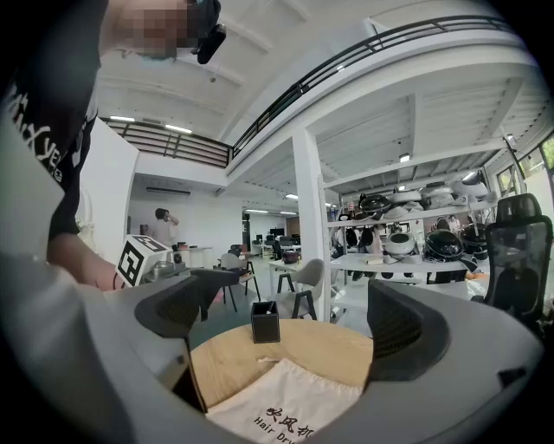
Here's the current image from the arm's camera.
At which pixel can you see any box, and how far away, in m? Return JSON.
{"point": [265, 323], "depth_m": 0.35}
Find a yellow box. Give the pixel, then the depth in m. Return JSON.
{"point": null, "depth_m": null}
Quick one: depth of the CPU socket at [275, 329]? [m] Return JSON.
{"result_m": null}
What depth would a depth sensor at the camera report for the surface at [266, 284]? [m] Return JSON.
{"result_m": 2.99}
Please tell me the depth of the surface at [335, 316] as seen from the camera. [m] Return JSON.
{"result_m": 1.62}
